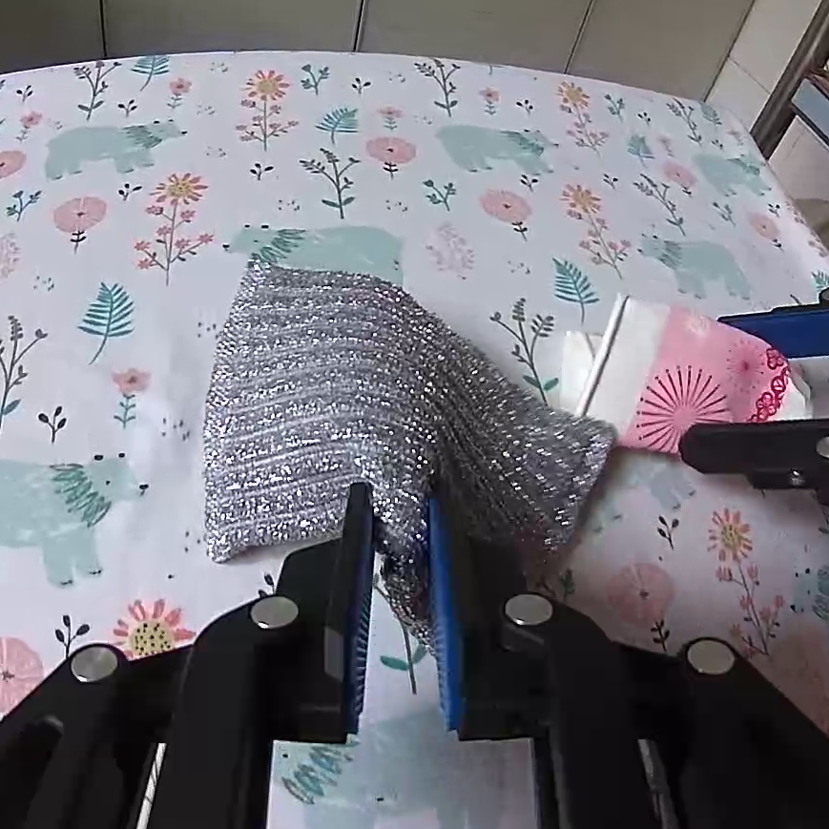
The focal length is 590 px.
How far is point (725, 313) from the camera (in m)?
0.241
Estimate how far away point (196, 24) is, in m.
0.747
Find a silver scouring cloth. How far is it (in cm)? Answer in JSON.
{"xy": [340, 383], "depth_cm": 14.4}
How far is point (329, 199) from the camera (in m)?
0.229
